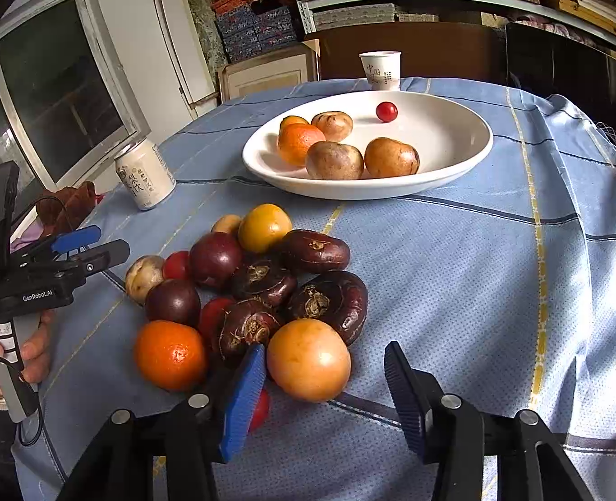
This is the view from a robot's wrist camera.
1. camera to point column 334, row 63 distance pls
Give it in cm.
112.5 centimetres
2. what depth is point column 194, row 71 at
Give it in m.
1.283 metres
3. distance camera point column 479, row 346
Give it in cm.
11.7 centimetres
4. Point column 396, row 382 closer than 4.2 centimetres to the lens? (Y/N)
N
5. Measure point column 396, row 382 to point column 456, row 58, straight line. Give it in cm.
128.7 centimetres
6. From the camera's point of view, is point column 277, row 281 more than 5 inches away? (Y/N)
Y
